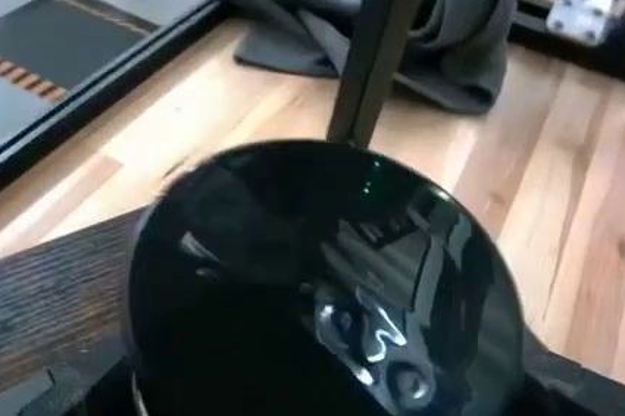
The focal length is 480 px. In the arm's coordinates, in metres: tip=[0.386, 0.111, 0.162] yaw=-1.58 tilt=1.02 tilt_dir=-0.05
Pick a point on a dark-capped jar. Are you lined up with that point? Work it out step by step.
Dark-capped jar: pixel (324, 316)
Spot straight below the gripper: (289, 329)
Offset right in the picture ~ 0.000 m
Offset up in the picture ~ -0.015 m, ignoring height (the point only appears above the landing spot because of the viewpoint)
Picture right, in the arm's axes = (cos(yaw), sin(yaw)) = (cos(-1.58), sin(-1.58)) = (-0.009, -1.000)
Picture up, in the arm's axes = (-sin(yaw), cos(yaw)) = (1.000, -0.009)
Move = offset right * picture right + offset up * picture up = 0.000 * (-0.009, -1.000) + (-0.015) * (1.000, -0.009) = (-0.015, 0.000) m
New position = tip + move = (0.386, 0.111) + (-0.015, 0.000) = (0.371, 0.111) m
Distance to move = sqrt((-0.015)**2 + 0.000**2) = 0.015 m
Lined up (within 0.02 m)? 0.015 < 0.02, so yes
